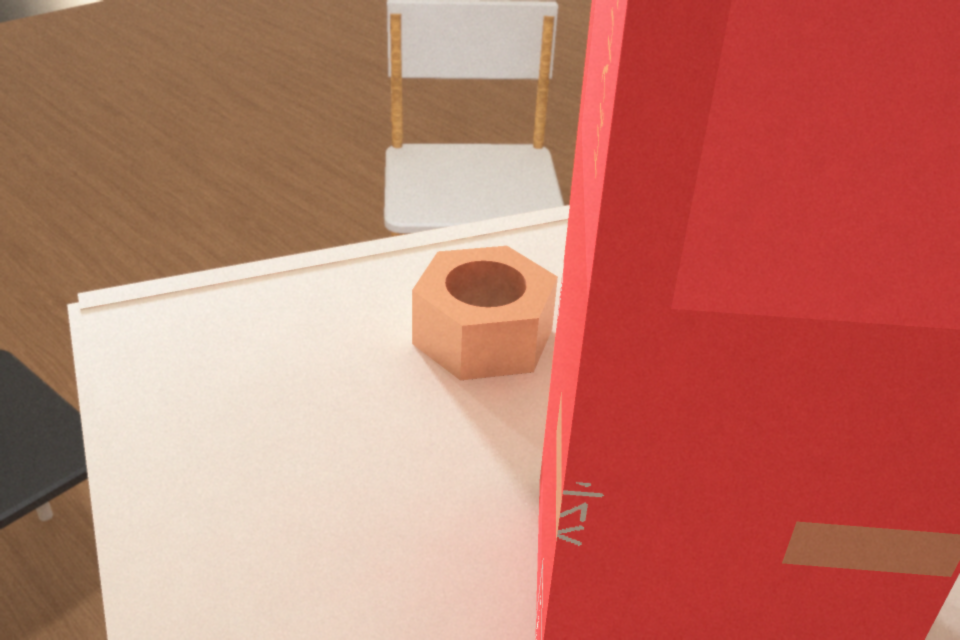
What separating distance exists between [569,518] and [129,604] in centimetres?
11.3

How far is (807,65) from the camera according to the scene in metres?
0.112

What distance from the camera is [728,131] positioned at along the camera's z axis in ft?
0.386

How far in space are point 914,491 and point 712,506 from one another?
3.1cm

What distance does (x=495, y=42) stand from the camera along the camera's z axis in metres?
2.428

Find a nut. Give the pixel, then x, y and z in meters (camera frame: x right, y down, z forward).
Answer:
(483, 330), at (0.001, 0.003, 0.272)

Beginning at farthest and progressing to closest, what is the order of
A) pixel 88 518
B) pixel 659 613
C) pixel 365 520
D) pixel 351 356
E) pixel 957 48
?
pixel 88 518
pixel 351 356
pixel 365 520
pixel 659 613
pixel 957 48

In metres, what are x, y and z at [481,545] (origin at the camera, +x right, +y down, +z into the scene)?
(0.000, 0.055, 0.233)

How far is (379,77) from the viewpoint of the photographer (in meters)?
4.078

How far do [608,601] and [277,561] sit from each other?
0.089 metres

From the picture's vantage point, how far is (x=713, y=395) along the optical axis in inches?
5.62

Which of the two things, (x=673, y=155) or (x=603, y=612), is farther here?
(x=603, y=612)

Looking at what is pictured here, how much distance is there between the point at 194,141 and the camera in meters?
3.549

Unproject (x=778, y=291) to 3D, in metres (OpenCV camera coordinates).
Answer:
(0.041, -0.004, 0.131)

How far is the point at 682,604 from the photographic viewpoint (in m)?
0.172

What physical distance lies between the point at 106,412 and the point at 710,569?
0.174 meters

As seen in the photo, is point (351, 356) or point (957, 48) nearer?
point (957, 48)

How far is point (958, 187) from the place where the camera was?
120 mm
